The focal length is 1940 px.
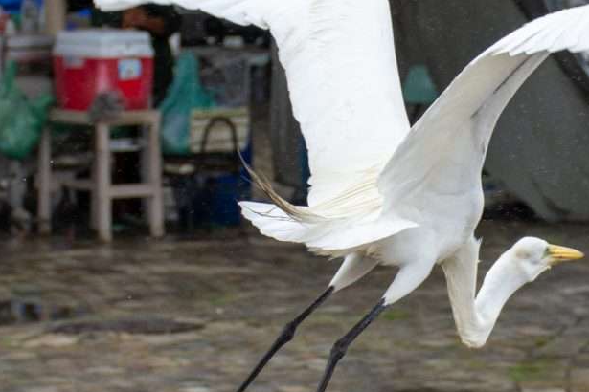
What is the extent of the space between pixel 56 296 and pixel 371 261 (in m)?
5.69

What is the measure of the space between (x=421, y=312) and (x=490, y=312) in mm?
4692

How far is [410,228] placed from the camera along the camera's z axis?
528 cm

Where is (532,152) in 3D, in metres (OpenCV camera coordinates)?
(1.63, -0.30, 13.21)

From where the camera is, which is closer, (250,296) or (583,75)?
(250,296)

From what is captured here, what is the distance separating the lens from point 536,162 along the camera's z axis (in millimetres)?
13229

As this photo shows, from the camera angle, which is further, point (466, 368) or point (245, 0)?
point (466, 368)

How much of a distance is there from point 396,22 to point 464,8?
1.68ft

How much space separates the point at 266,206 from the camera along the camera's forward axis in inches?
206

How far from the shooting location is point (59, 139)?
13420 millimetres

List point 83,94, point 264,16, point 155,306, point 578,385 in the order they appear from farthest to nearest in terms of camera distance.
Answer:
point 83,94
point 155,306
point 578,385
point 264,16

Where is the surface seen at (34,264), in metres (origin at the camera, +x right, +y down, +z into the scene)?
(-1.62, 0.43, 12.22)

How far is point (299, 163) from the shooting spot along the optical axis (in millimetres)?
13713

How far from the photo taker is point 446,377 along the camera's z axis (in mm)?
8957

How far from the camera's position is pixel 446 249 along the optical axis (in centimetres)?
543

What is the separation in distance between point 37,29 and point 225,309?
4.54 meters

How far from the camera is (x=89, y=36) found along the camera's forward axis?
1282cm

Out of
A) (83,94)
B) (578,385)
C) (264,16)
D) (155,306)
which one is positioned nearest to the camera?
(264,16)

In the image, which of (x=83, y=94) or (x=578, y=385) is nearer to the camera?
(x=578, y=385)

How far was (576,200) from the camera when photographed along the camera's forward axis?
13.3 meters

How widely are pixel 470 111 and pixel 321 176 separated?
2.42 feet

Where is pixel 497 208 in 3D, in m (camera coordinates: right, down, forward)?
(1.46, 0.09, 13.94)

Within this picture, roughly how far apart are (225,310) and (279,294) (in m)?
0.54
